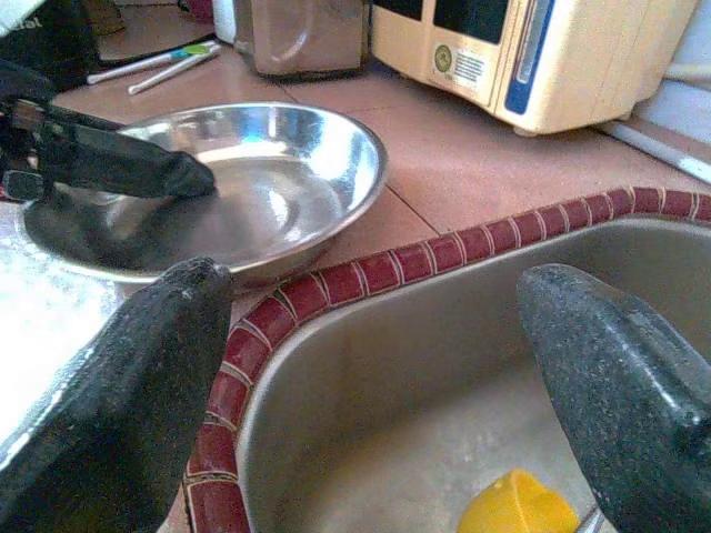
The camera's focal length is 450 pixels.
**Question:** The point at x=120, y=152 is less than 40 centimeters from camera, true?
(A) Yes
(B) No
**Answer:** (A) Yes

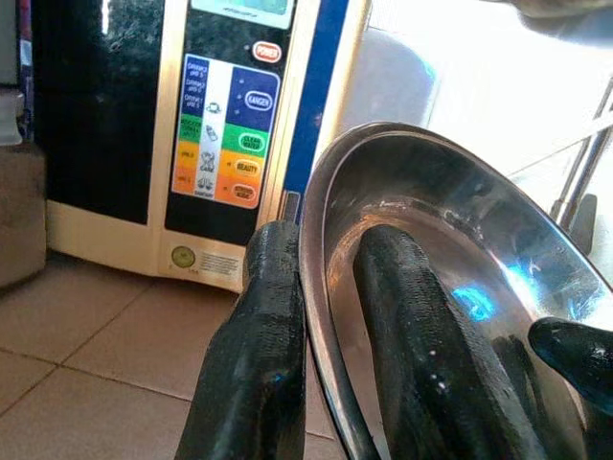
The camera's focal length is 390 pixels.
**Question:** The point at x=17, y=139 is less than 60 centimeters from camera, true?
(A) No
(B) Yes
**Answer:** (B) Yes

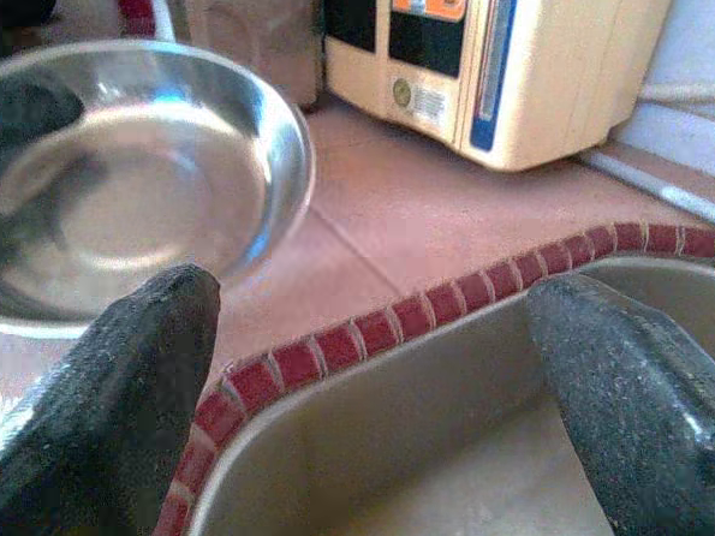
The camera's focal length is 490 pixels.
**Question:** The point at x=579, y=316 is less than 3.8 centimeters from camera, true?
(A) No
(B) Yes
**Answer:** (A) No

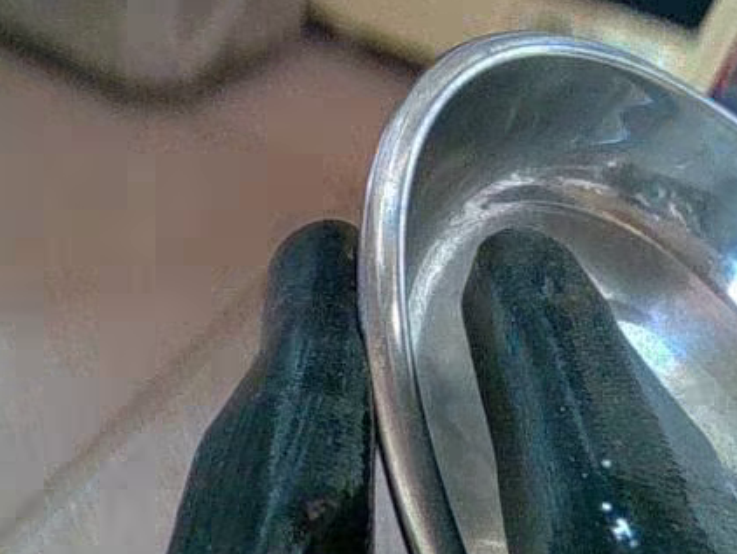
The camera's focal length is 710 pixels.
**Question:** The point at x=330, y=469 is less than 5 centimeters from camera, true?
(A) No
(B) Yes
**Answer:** (A) No

